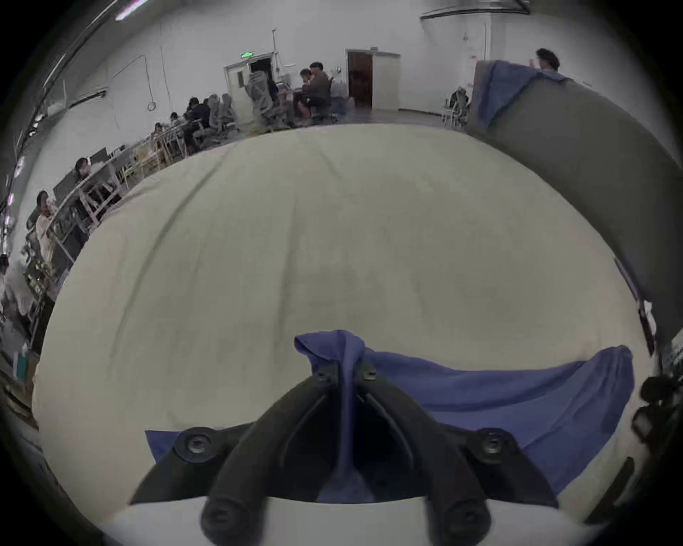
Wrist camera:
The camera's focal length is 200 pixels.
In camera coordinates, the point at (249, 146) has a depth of 64 cm.
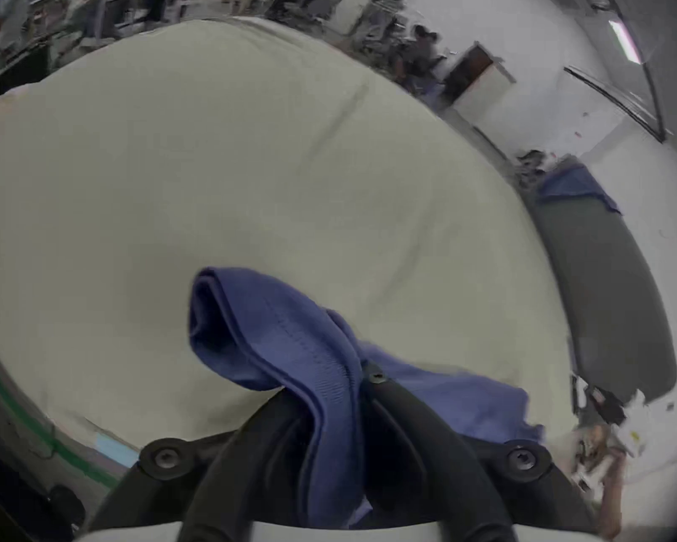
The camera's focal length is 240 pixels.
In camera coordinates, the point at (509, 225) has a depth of 75 cm.
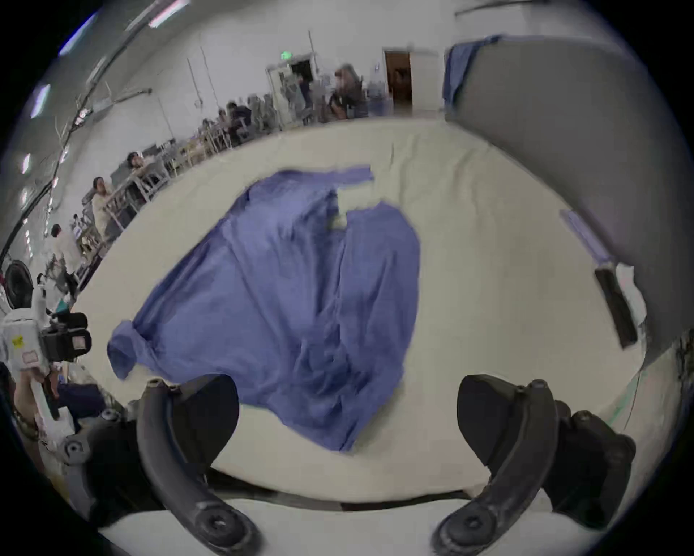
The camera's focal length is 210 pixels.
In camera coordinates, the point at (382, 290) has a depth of 24 cm.
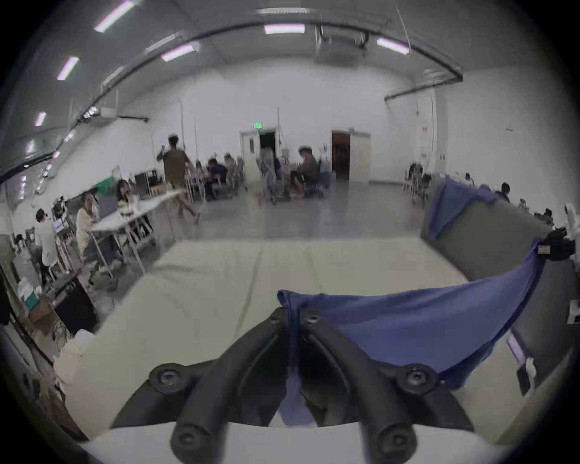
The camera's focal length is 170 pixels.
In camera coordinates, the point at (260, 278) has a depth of 82 cm.
